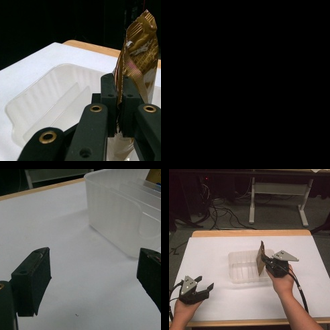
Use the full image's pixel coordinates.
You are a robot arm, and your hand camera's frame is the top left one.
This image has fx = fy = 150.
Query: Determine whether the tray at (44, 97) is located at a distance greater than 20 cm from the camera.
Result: Yes
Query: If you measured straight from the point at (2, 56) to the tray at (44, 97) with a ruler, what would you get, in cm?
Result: 94.9 cm
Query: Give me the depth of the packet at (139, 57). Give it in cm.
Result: 10.2 cm
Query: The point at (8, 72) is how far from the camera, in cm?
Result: 46.3 cm
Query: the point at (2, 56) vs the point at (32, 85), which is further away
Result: The point at (2, 56)
